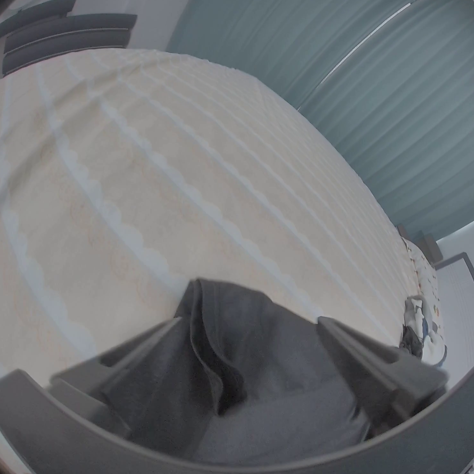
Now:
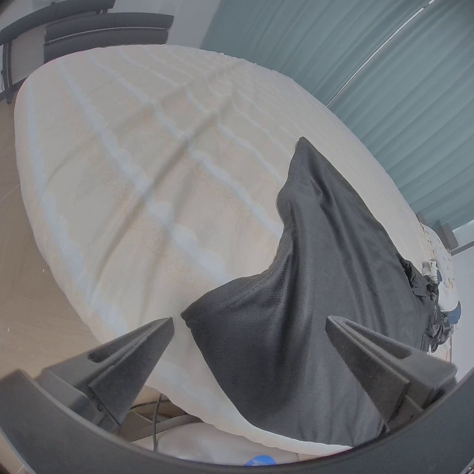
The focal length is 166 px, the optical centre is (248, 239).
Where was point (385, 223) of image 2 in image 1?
[360, 288]
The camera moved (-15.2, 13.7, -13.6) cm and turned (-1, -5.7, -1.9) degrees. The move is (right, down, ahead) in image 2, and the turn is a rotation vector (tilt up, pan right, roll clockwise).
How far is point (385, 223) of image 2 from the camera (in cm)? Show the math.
In image 1: (360, 288)
Lens distortion: too large to triangulate
Depth ≈ 37.8 cm
